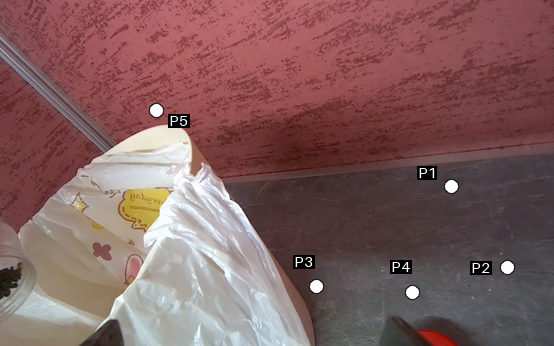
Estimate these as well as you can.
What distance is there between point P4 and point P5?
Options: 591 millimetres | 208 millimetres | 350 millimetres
591 millimetres
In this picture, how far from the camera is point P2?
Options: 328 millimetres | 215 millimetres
328 millimetres
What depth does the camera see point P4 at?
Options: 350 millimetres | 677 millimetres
350 millimetres
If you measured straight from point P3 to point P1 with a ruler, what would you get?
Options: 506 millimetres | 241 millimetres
241 millimetres
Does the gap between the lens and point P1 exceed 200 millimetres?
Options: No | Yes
Yes
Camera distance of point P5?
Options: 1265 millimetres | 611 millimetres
611 millimetres
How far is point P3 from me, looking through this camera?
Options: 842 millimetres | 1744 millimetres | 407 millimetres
407 millimetres
